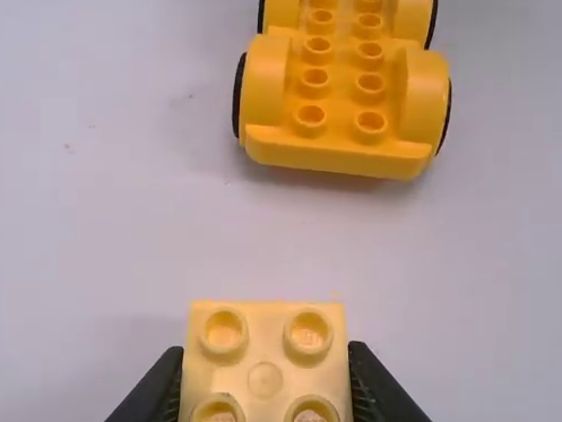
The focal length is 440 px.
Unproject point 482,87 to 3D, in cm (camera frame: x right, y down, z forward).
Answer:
(7.6, -4.7, 16.8)

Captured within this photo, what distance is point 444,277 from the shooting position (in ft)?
0.401

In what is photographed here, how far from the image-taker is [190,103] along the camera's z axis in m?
0.157

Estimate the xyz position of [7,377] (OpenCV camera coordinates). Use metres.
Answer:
(-0.065, 0.040, 0.102)

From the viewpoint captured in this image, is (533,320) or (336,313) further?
(533,320)

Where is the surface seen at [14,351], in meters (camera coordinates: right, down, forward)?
(-0.066, 0.034, 0.106)

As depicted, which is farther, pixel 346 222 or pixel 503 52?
pixel 503 52

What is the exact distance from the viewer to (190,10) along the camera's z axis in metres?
0.191

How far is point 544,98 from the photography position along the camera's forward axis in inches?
6.53

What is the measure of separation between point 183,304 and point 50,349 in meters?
0.034

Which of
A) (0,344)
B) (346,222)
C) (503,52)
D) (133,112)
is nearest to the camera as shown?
(0,344)

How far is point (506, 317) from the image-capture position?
11.7 cm

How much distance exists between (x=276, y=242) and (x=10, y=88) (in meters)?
0.117

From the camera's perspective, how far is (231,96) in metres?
0.160

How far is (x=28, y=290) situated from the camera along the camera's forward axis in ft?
0.376

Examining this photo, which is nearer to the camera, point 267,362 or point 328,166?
point 267,362

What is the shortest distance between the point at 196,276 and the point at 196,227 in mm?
16

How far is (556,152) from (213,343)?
0.132m

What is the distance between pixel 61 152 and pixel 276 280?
8.4 cm

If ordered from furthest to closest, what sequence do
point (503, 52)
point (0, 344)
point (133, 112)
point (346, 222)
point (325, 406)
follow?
1. point (503, 52)
2. point (133, 112)
3. point (346, 222)
4. point (0, 344)
5. point (325, 406)

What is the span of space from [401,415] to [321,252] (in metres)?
0.064

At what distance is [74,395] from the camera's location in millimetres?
101

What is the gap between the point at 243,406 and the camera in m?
0.081
